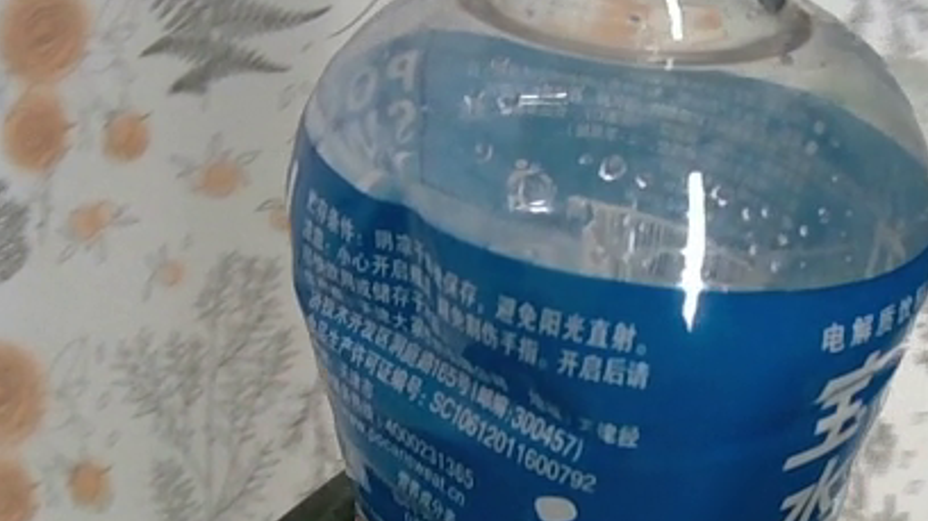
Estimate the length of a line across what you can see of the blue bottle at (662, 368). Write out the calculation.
Actual span ≈ 5.3 cm
Edge pixels: (321, 368), (895, 368)
Span in the image = 895 - 321 = 574 px
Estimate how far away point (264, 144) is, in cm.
34.6
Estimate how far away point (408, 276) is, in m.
0.071
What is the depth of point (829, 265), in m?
0.068
